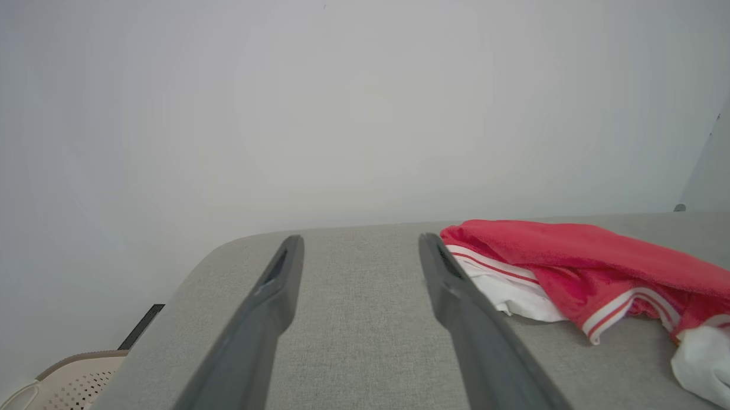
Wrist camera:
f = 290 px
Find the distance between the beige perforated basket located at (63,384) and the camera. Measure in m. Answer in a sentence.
In camera coordinates, the beige perforated basket located at (63,384) has a depth of 0.538 meters.
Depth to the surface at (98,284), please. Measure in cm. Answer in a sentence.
Seen from the camera, the surface at (98,284) lies at a depth of 66.1 centimeters.
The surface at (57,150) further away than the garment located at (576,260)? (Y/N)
Y
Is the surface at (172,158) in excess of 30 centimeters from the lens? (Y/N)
Y
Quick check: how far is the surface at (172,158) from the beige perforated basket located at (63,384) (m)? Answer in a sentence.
The surface at (172,158) and the beige perforated basket located at (63,384) are 0.502 meters apart.
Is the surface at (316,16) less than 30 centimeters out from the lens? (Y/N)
N
